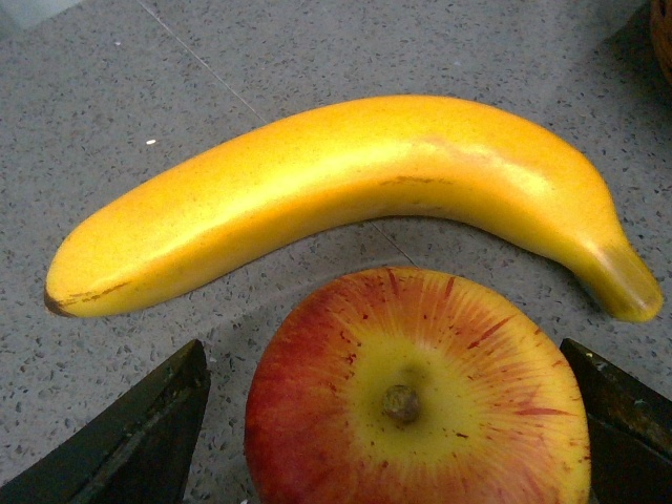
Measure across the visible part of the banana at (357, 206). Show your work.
Real size: about 15.4 cm
Opposite edges: (107, 205), (614, 209)
Size in pixels = sqrt((614 - 107)^2 + (209 - 205)^2) = 507 px
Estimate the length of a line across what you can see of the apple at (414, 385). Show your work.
Real size: about 6.0 cm
Opposite edges: (251, 385), (576, 385)
Size in pixels = 576 - 251 = 325 px
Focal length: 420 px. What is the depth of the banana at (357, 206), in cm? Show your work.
Distance from the camera = focal length * real size / size in pixels = 420 * 15.4 / 507 = 12.8 cm
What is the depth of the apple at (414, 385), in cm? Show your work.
Distance from the camera = focal length * real size / size in pixels = 420 * 6.0 / 325 = 7.8 cm
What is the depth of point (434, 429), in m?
0.07
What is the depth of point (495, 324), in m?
0.08
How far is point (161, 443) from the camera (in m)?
0.07
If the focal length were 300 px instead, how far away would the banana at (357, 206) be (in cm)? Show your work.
Distance from the camera = focal length * real size / size in pixels = 300 * 15.4 / 507 = 9.1 cm
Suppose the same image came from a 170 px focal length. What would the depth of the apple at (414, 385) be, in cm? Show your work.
Distance from the camera = focal length * real size / size in pixels = 170 * 6.0 / 325 = 3.1 cm
